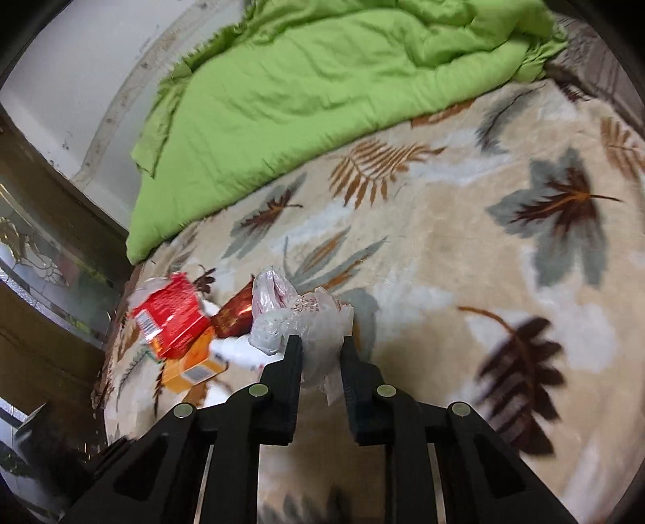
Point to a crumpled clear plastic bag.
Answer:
[298,318]

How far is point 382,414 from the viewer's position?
7.0 centimetres

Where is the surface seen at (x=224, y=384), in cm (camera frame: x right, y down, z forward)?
(-9.1, 10.3, 21.5)

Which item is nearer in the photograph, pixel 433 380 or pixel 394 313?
pixel 433 380

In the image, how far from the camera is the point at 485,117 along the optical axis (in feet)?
0.716

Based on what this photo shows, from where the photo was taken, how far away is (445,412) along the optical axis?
67 mm

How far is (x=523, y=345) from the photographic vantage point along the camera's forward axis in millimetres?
101

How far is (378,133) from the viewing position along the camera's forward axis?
12.44 inches

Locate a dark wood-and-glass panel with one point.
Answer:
(48, 250)

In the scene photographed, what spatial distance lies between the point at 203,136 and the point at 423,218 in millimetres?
479

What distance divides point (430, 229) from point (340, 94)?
1.052 ft

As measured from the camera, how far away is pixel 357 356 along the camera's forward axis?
0.331 ft

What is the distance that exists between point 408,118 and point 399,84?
0.075 metres

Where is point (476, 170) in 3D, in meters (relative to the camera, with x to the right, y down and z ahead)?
(0.153, -0.105, 0.187)

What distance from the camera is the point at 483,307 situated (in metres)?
0.129

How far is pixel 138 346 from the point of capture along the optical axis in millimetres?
377

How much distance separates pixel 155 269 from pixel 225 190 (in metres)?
0.285

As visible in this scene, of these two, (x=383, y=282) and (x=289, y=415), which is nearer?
(x=289, y=415)

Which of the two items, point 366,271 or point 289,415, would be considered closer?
point 289,415
